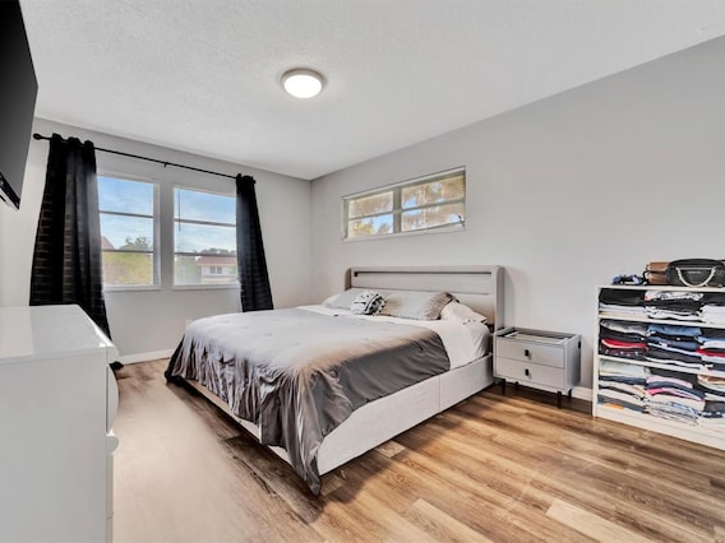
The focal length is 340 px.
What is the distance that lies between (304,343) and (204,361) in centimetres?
105

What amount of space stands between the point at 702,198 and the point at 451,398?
2.24 m

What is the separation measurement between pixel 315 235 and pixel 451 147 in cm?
261

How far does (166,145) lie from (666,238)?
4.98m

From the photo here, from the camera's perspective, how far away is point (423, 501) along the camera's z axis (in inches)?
63.3

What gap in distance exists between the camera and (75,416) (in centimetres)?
82

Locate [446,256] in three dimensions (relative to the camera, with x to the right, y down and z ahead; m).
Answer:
(0.92, -0.16, 3.79)

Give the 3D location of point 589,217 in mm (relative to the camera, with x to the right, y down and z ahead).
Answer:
(1864, -449, 2863)

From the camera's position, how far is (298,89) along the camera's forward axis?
2622 millimetres

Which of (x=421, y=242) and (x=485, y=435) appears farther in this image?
(x=421, y=242)

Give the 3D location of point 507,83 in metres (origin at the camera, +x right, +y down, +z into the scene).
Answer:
(1.17, -1.53, 2.78)

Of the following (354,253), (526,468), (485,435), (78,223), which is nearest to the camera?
(526,468)

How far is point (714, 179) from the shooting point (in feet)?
7.79

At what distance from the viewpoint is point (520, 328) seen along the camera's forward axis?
3241 millimetres

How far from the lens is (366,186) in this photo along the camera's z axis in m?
4.63

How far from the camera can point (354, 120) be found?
3388mm

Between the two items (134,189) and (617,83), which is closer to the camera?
(617,83)

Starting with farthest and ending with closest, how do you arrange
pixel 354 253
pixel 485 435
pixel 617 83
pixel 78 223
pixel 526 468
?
pixel 354 253 > pixel 78 223 > pixel 617 83 > pixel 485 435 > pixel 526 468

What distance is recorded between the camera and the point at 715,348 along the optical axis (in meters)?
2.13

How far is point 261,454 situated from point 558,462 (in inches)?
67.5

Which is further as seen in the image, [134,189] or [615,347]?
[134,189]

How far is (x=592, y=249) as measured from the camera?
112 inches

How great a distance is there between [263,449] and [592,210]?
3070 mm
